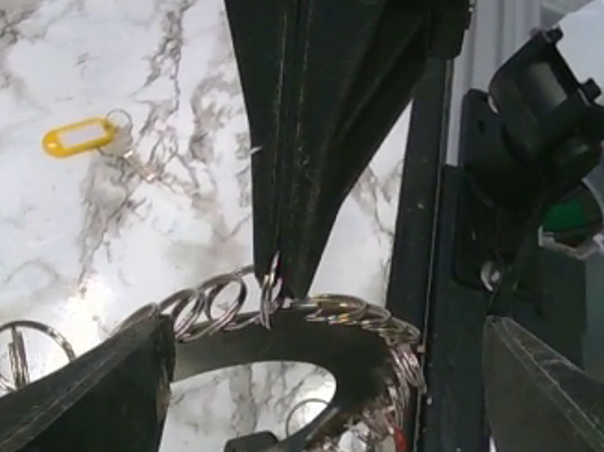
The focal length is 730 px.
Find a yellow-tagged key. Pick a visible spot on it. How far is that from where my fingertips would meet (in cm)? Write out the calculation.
Where the fingertips would meet: at (324, 332), depth ≈ 14.9 cm
Yellow-tagged key: at (85, 135), depth ≈ 50.0 cm
Ahead = object depth − fingertip depth = 50.0 − 14.9 = 35.1 cm
Right of the fingertips ≈ -18.1 cm
Down from the fingertips ≈ -9.2 cm
Total distance = √(ahead² + right² + down²) = √(35.1² + (-18.1)² + (-9.2)²) = 40.5 cm
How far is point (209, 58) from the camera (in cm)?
57.4
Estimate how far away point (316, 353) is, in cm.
21.2
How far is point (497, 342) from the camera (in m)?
0.14
